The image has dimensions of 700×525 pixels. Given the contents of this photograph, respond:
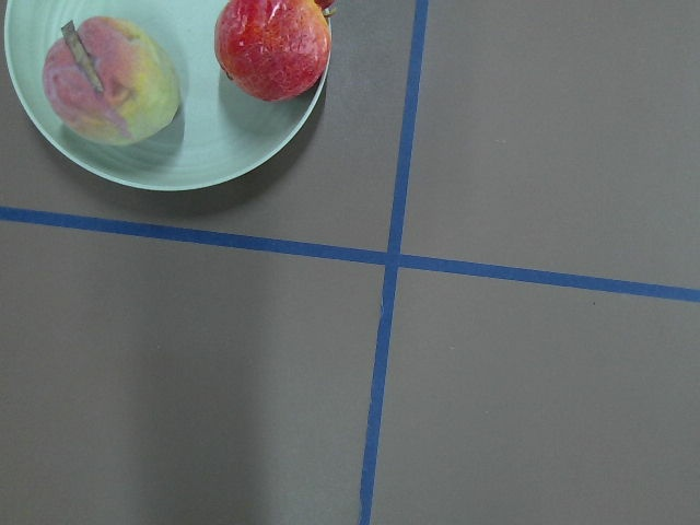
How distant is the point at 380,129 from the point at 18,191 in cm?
27.7

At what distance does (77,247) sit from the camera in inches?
14.83

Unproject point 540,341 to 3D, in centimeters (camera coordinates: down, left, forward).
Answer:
(6.6, -15.4, 40.8)

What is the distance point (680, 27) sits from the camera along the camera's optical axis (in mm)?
429

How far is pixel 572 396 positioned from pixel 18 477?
429mm

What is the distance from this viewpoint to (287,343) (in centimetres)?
38.9

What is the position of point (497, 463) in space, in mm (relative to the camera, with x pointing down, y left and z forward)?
(161, -117, 401)

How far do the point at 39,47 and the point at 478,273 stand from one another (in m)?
0.37

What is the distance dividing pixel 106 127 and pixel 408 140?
21.8cm

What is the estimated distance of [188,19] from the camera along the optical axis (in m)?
0.39

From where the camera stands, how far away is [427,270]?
401 mm

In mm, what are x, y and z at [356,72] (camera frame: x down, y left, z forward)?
(-149, -5, 401)

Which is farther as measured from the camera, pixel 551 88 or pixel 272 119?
pixel 551 88

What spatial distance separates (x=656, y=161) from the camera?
0.42 meters

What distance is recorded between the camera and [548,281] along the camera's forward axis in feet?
1.35

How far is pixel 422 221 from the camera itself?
1.318 feet

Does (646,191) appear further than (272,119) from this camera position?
Yes

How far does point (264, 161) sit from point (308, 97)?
5.8 cm

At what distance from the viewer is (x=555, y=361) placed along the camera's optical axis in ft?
1.34

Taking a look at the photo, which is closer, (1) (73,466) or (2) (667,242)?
(1) (73,466)

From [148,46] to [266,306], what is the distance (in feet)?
0.64
